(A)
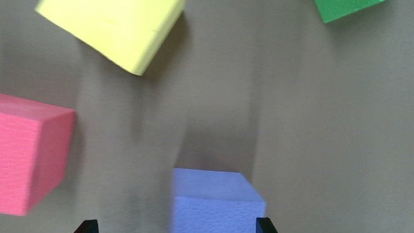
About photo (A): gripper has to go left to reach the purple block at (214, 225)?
no
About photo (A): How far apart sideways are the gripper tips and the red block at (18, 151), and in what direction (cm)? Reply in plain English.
Relative to the jaws, the side-to-side position of the red block at (18, 151) is 9.2 centimetres to the left.
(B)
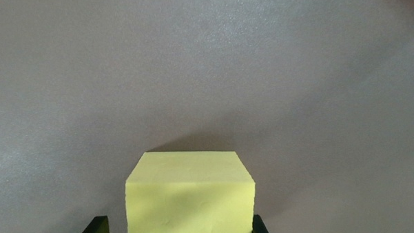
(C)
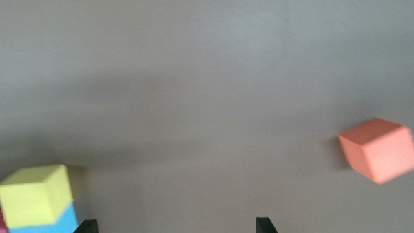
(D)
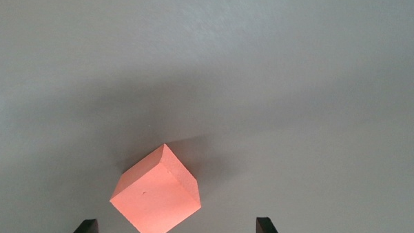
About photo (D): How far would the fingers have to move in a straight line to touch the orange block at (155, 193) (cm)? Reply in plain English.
Straight-line range from the fingertips to the orange block at (155, 193): 8.9 centimetres.
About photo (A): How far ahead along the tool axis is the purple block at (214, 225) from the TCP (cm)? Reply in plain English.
The remaining forward travel before the fingers are even with the purple block at (214, 225) is 0.8 centimetres.
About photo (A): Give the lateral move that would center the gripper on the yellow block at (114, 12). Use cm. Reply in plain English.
The lateral offset of the yellow block at (114, 12) from the gripper fingertips is 3.4 centimetres to the left.
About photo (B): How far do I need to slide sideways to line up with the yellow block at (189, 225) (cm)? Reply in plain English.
The off-center distance of the yellow block at (189, 225) from the gripper centerline is 0.8 centimetres to the right.
